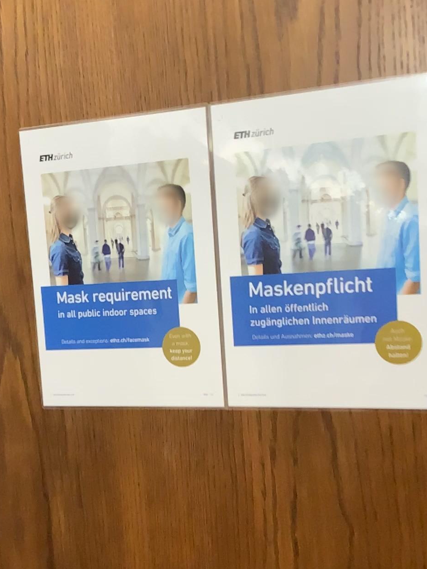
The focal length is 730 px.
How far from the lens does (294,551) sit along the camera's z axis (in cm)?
72

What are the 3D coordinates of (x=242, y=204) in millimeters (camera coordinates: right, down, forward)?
(28, -78, 718)

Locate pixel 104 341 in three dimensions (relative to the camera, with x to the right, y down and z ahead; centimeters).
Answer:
(-12, 6, 77)

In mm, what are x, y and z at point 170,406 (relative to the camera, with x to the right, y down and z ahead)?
(-45, 127, 753)

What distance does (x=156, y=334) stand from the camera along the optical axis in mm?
755

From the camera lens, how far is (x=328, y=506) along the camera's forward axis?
0.71 m

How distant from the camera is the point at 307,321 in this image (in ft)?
2.30

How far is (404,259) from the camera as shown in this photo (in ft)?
2.18

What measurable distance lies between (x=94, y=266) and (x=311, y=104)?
0.27 metres

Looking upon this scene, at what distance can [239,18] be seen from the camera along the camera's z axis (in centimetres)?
70

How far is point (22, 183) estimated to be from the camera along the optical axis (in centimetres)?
79

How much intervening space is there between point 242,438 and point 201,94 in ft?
1.12

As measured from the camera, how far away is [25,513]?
817 mm

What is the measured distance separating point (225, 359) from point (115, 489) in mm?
194

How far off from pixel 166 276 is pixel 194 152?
0.13 m

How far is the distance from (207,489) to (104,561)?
158mm

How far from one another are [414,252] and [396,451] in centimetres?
19

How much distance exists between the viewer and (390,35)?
66cm
